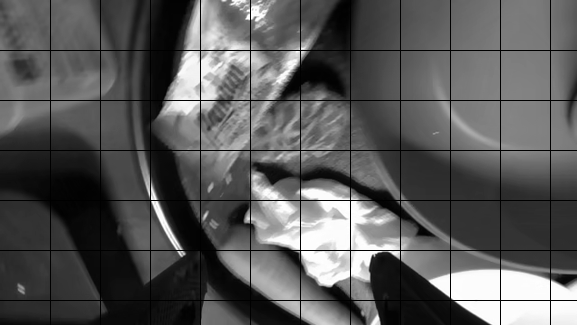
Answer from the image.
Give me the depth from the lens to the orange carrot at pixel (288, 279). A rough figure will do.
19 cm
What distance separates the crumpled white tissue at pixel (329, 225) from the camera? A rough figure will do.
18 cm
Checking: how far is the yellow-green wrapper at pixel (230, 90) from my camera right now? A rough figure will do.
15 cm
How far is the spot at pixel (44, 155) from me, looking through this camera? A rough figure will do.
21 cm
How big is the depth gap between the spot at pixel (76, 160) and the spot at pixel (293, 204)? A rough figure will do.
3 cm
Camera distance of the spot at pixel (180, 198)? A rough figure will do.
20 cm
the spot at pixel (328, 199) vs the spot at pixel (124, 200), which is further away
The spot at pixel (124, 200)
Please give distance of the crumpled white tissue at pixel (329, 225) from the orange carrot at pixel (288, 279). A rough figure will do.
5 cm
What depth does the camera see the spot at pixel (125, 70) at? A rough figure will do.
17 cm
